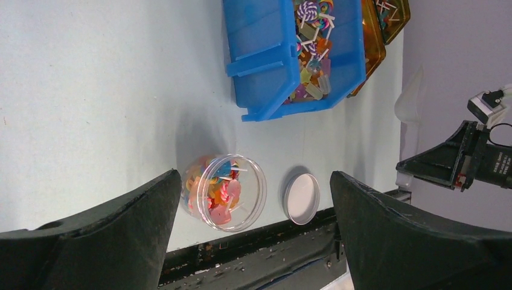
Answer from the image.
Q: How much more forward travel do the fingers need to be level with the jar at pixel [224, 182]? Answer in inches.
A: Only counting the approach direction, the jar at pixel [224, 182] is forward of the fingertip plane by 3.1 inches.
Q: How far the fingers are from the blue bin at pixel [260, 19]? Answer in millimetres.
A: Distance from the claw tips to the blue bin at pixel [260, 19] is estimated at 201 millimetres.
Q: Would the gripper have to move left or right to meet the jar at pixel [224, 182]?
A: Aligning the TCP with the jar at pixel [224, 182] requires a shift to the left.
